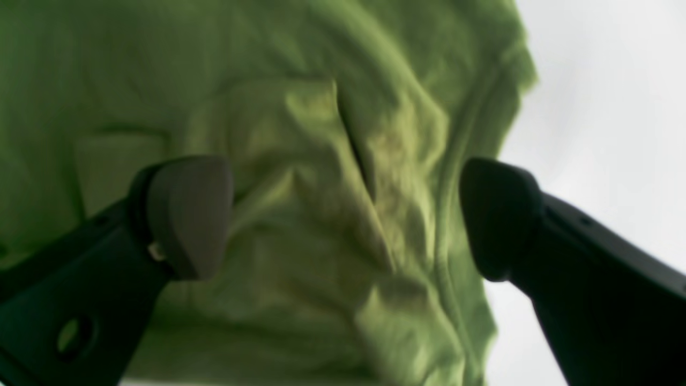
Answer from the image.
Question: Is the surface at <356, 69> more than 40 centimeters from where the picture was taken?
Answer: no

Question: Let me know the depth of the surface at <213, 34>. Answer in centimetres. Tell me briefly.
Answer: Its depth is about 16.1 centimeters.

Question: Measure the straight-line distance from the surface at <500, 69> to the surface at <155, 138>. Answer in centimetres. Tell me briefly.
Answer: Somewhere around 19.5 centimeters.

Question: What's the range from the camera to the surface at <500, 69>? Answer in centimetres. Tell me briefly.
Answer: Around 16.0 centimeters.

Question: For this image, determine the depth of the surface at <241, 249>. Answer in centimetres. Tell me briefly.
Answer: The surface at <241, 249> sits about 16.9 centimeters away.

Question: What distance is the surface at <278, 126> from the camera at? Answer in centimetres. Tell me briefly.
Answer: 16.0 centimeters.

